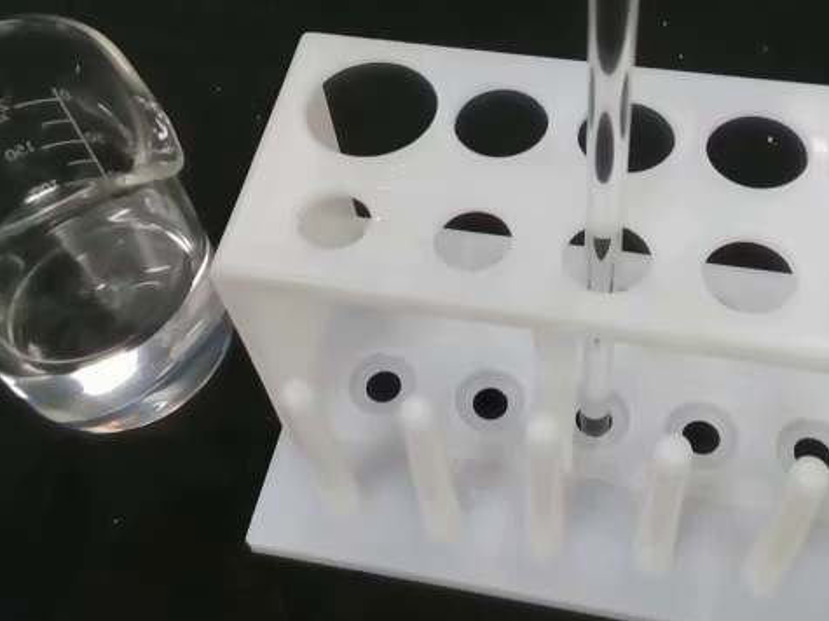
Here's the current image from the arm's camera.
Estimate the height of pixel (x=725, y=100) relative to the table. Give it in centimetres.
8.8 centimeters

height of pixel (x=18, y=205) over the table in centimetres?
3.9 centimeters

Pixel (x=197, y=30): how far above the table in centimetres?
0.0 centimeters

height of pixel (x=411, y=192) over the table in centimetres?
8.8 centimeters

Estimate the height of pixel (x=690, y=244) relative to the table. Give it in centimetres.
8.8 centimeters

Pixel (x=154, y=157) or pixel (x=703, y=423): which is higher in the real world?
Pixel (x=154, y=157)

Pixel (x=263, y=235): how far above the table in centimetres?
8.8 centimeters

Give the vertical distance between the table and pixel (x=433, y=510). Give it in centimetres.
2.1 centimeters

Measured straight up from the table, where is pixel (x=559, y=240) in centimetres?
8.8 centimeters

